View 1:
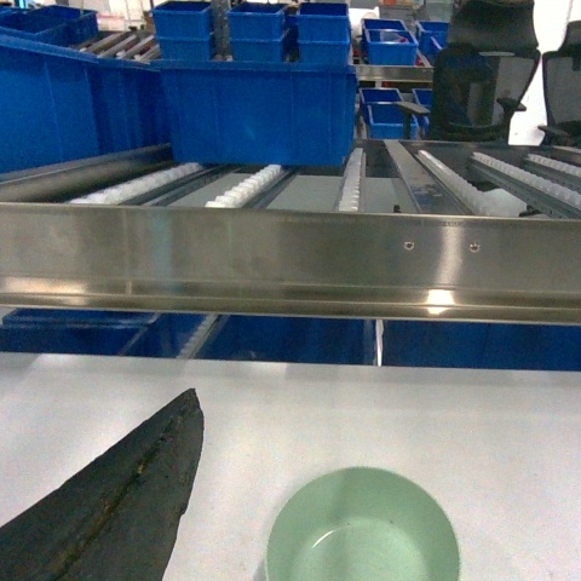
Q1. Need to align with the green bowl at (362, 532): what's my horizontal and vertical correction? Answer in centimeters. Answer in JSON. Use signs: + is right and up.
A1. {"right_cm": -1.0, "up_cm": -25.6}

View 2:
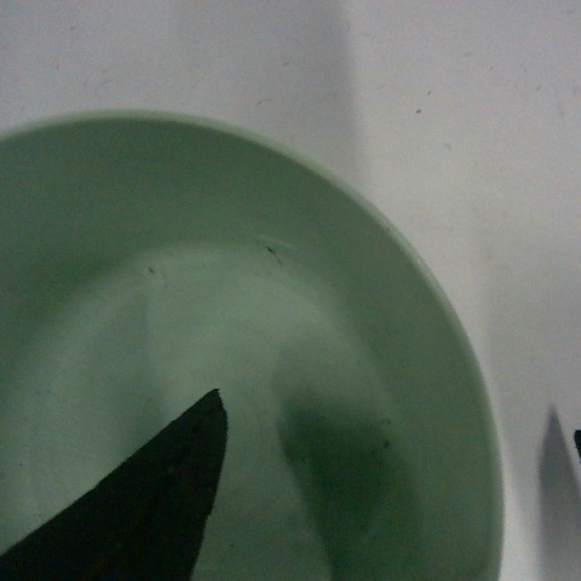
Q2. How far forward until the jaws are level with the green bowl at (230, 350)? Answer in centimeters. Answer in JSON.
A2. {"answer_cm": 1.9}

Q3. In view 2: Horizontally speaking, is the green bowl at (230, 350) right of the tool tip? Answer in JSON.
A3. {"answer": false}

